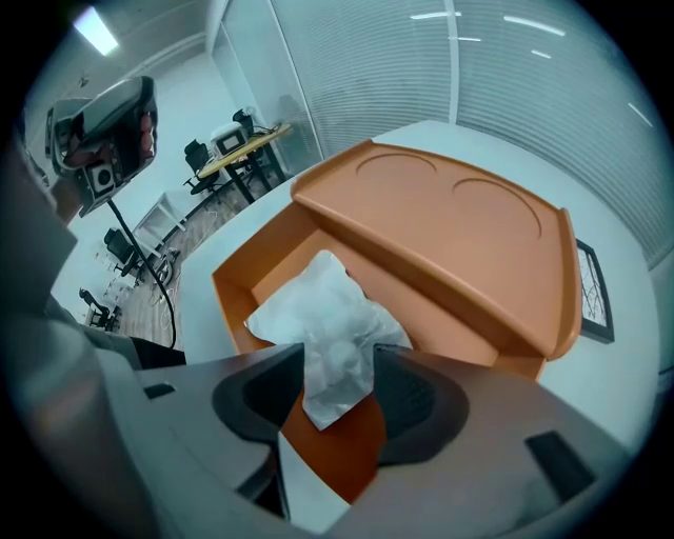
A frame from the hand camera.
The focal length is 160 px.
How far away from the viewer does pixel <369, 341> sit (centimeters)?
It's 10.6 cm away.
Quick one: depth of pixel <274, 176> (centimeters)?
That's 227.5 cm.
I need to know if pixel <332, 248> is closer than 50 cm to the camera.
Yes.
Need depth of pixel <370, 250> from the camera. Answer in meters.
I'd estimate 0.134 m.
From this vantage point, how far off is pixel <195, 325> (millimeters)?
That's 185 mm.
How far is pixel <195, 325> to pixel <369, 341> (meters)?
roughly 0.253 m
